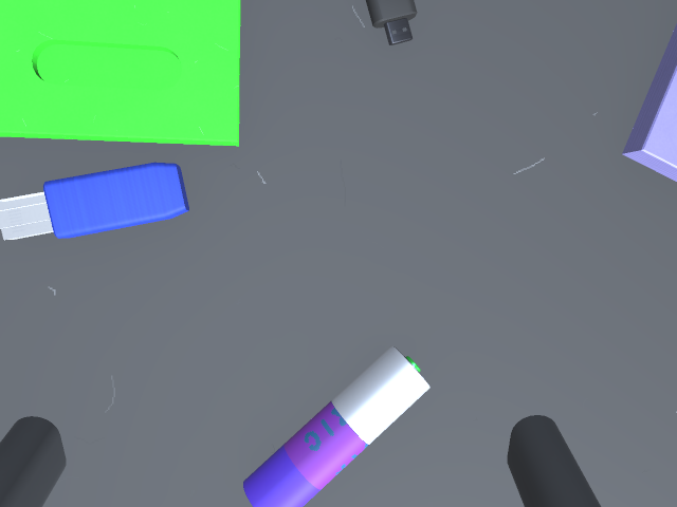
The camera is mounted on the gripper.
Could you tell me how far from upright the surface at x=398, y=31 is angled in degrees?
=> around 90°
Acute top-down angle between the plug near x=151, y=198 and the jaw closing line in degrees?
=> around 11°
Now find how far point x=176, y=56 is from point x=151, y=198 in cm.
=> around 4.5 cm
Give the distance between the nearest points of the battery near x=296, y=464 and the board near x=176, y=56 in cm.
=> around 8.1 cm
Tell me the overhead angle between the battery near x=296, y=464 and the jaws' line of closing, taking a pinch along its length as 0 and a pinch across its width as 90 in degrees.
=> around 41°
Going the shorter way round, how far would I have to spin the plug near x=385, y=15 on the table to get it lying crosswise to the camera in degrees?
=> around 74°
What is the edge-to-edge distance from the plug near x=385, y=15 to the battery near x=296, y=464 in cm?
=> around 9.8 cm
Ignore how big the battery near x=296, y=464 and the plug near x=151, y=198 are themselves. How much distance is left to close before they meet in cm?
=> around 7.6 cm
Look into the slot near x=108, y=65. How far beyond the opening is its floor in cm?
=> around 0.4 cm
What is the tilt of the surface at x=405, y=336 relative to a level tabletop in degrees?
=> around 0°
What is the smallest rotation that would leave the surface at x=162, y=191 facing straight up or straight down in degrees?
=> around 8°
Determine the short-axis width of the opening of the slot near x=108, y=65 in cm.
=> around 1.3 cm
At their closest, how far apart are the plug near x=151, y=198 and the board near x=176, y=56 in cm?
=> around 0.8 cm
